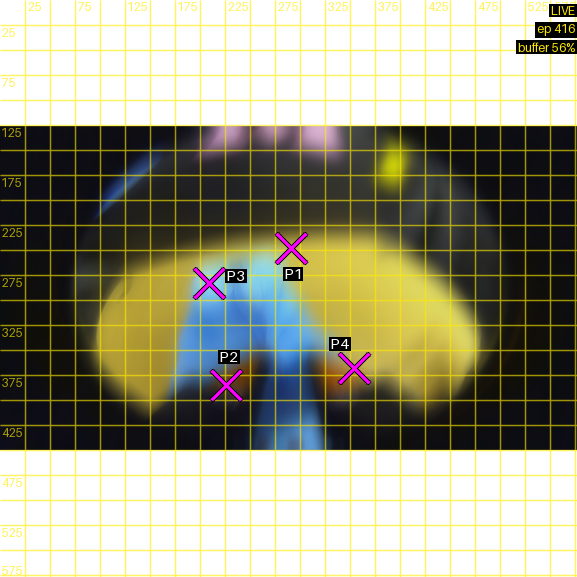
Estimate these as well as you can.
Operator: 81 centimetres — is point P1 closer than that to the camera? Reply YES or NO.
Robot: YES.
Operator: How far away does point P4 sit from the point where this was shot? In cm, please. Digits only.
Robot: 14
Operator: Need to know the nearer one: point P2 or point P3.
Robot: point P2
